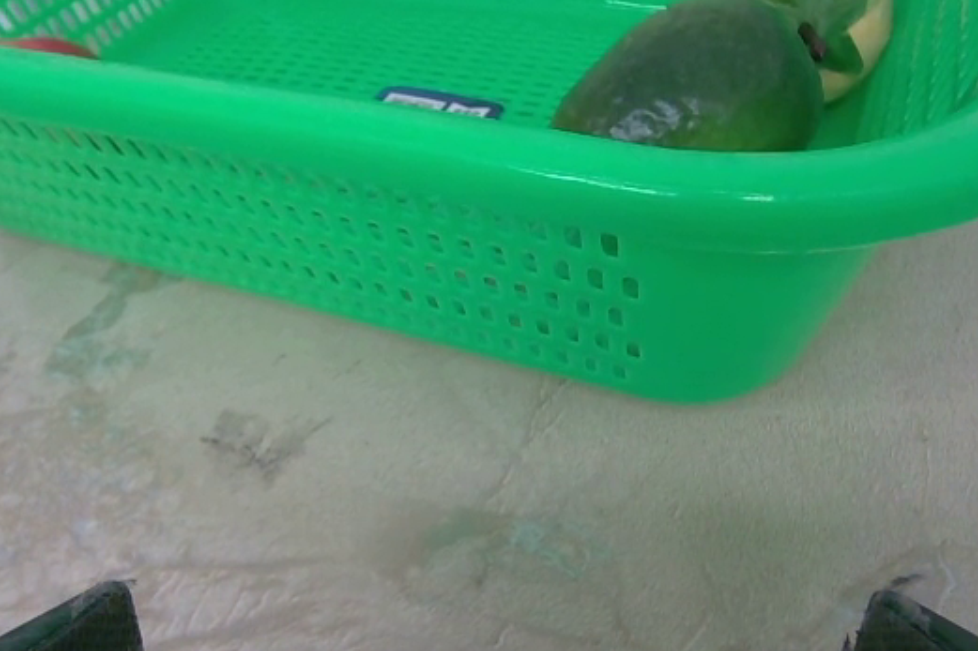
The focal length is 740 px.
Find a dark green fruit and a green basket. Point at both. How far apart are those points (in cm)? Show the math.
Dark green fruit: at (714, 74), depth ≈ 19.0 cm
Green basket: at (229, 149), depth ≈ 13.6 cm
Offset across the image ≈ 11.2 cm
Depth offset = 19.0 − 13.6 = 5.4 cm
Total distance = √(offset across the image² + depth offset²) = √(11.2² + 5.4²) = 12.4 cm
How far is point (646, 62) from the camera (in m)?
0.197
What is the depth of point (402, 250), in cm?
16.4
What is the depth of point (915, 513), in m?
0.167
